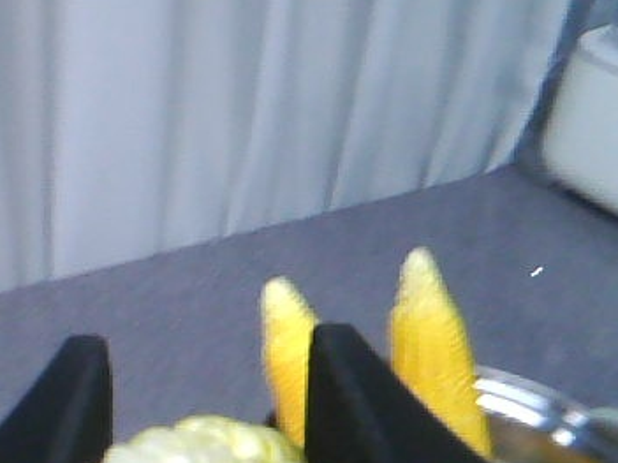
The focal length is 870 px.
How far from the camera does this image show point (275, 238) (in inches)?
34.15

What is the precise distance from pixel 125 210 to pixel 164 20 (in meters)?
0.17

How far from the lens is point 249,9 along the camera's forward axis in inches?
28.17

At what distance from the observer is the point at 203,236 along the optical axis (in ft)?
2.75

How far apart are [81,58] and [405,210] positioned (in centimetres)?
42.9

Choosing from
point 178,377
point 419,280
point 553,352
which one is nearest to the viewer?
point 419,280

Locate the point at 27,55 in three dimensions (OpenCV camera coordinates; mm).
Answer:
(-210, -132, 631)

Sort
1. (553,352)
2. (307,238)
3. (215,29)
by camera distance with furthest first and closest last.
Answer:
(307,238)
(553,352)
(215,29)

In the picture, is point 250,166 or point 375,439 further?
point 250,166

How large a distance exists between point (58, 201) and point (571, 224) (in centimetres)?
55.9

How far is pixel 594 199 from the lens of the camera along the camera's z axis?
96.9 centimetres

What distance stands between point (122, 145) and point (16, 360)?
7.52 inches

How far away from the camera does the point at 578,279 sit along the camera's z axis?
35.30 inches

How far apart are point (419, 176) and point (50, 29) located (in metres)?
0.49

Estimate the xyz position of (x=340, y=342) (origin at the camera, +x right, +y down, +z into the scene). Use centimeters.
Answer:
(0.4, 1.3, 10.8)

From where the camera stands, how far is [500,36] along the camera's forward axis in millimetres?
948

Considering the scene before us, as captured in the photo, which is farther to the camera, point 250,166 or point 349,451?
point 250,166

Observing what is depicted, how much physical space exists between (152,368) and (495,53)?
51.6 cm

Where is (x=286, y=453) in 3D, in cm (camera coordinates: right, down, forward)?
(-0.2, 2.1, 8.7)

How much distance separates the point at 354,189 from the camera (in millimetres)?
931

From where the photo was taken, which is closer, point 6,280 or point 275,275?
point 6,280

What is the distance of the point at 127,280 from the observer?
769 millimetres

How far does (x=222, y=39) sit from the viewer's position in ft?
2.39
